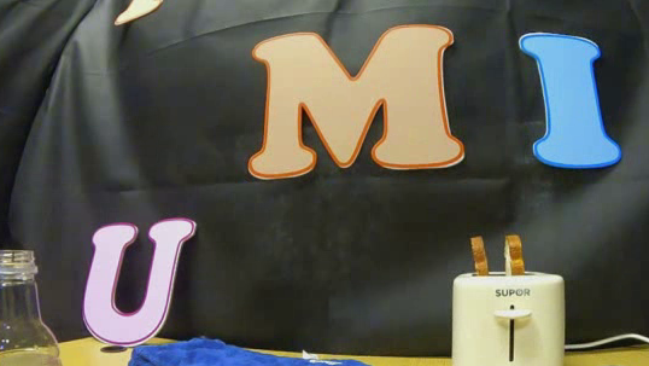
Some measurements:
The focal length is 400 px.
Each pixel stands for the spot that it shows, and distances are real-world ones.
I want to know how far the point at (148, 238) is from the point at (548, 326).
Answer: 77.4 cm.
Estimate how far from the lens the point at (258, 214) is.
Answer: 73.3 cm.
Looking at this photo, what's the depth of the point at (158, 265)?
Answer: 73.8 cm.
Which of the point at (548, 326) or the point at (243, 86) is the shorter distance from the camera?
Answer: The point at (548, 326).
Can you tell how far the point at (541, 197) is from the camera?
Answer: 60.3 cm.
